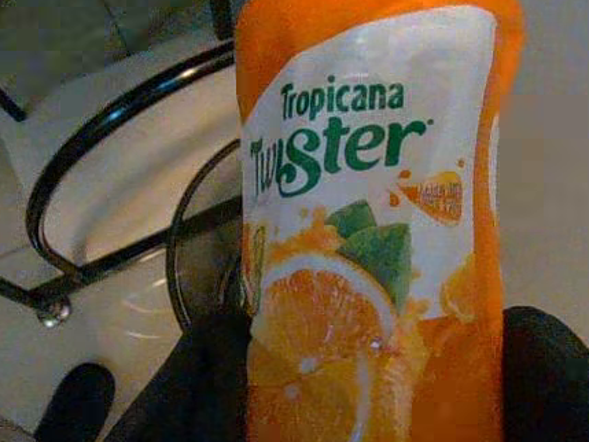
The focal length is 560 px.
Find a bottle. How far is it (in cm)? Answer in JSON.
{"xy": [376, 66], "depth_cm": 7.7}
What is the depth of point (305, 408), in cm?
7.6
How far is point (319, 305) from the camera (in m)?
0.077
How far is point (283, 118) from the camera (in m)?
0.082
